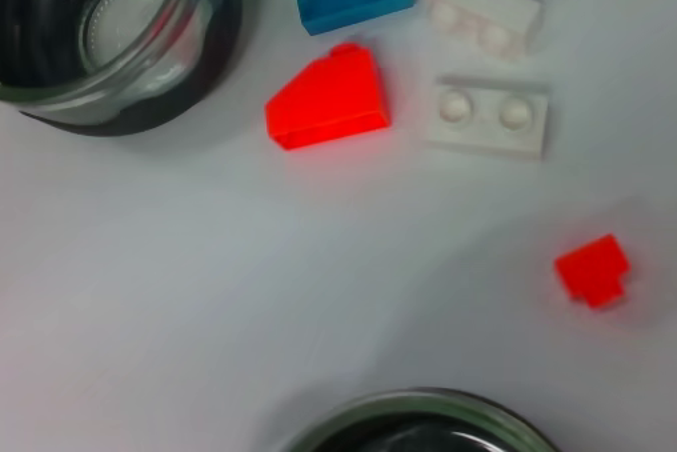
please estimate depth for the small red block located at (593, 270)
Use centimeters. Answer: 19.8 centimeters
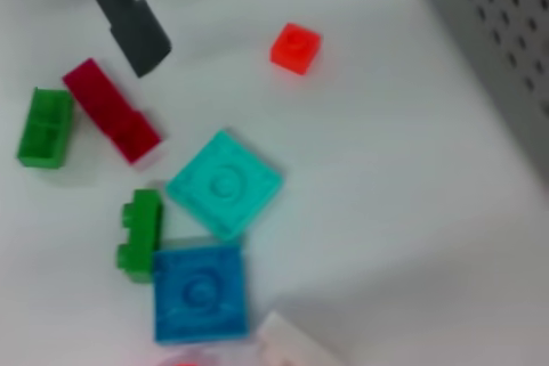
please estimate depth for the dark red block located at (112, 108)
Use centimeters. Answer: 28.4 centimeters
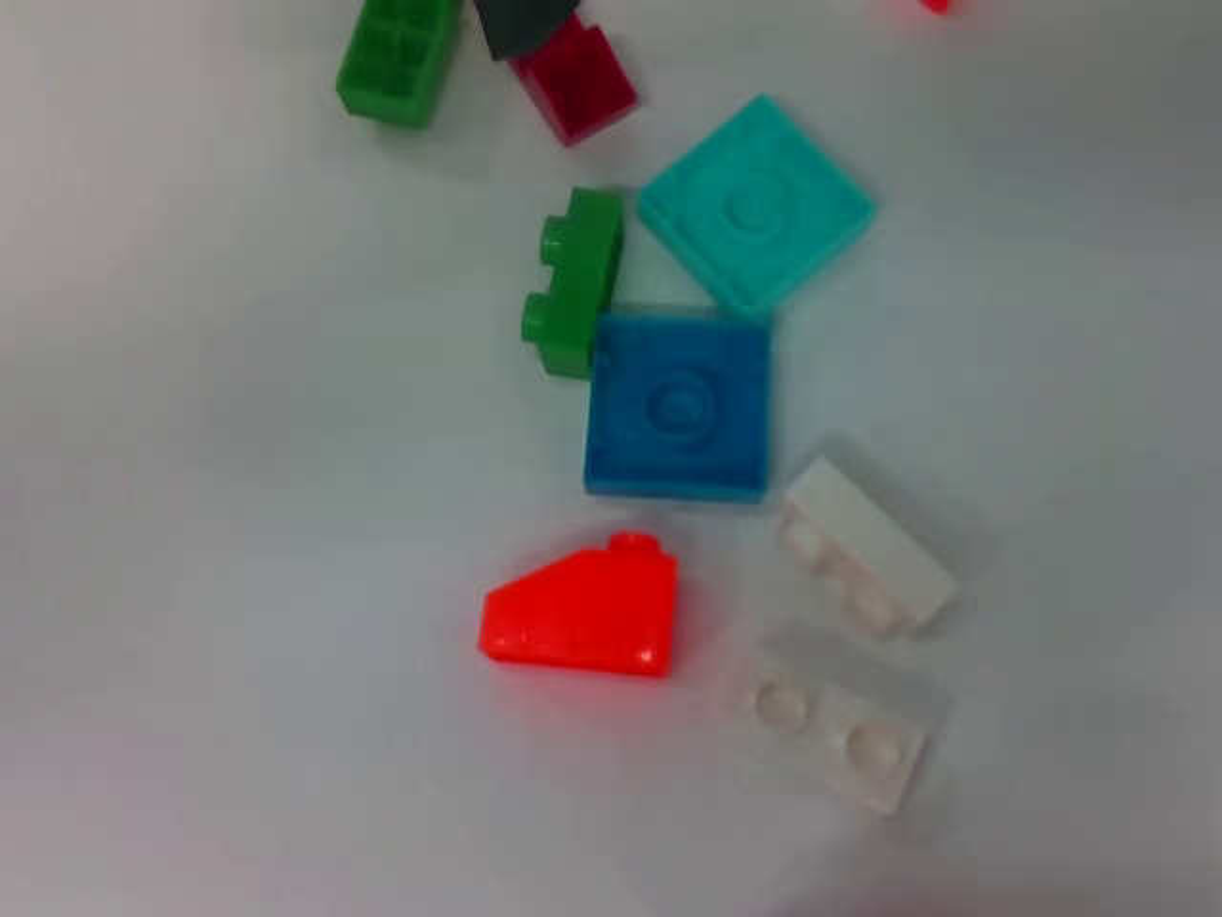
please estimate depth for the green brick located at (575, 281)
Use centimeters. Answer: 20.9 centimeters
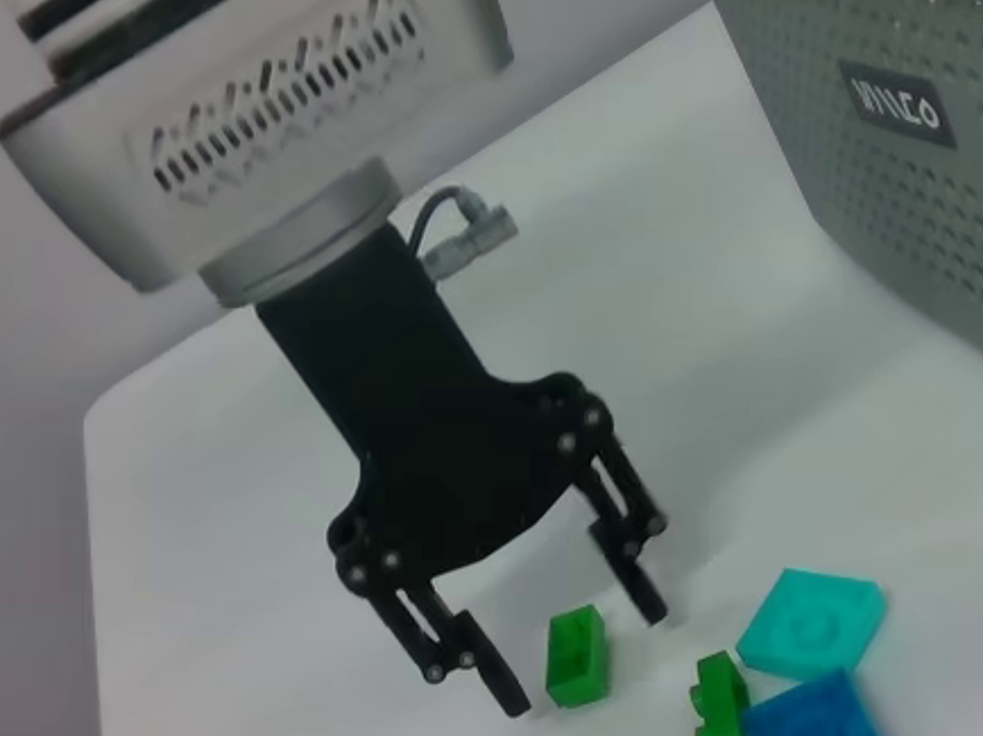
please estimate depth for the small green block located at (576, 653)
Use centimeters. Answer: 42.6 centimeters
